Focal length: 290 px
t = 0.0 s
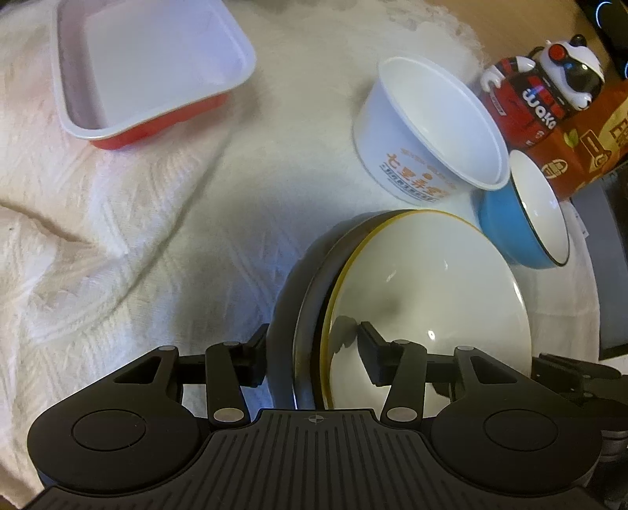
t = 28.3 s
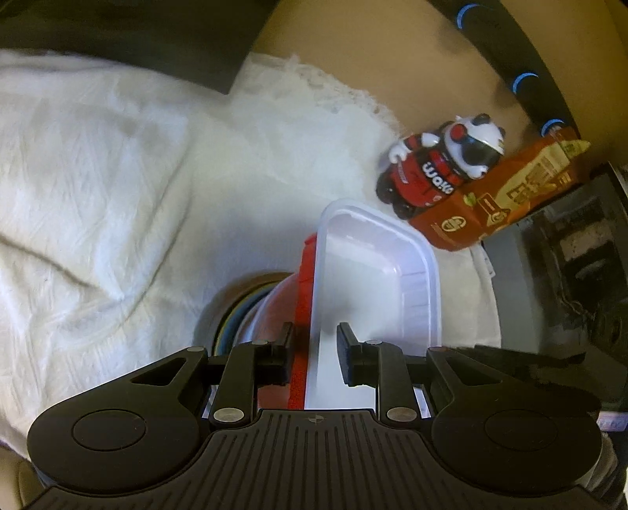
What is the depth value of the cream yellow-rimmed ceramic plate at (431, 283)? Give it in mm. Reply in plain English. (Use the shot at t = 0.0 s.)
The cream yellow-rimmed ceramic plate at (431, 283) appears at a camera distance of 190 millimetres.

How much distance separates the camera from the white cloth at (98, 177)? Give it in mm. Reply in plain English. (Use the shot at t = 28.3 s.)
The photo places the white cloth at (98, 177) at a depth of 223 millimetres.

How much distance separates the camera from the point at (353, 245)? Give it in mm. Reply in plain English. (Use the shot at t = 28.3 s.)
Measured from the camera, the point at (353, 245) is 210 millimetres away.

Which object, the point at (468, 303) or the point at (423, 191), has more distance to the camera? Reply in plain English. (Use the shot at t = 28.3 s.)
Of the pair the point at (468, 303) and the point at (423, 191), the one farther out is the point at (468, 303).

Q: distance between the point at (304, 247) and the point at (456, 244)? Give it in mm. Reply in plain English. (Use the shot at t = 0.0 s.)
Going straight from the point at (304, 247) to the point at (456, 244) covers 101 millimetres.

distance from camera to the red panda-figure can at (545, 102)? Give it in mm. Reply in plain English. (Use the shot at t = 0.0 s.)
The depth of the red panda-figure can at (545, 102) is 239 millimetres.

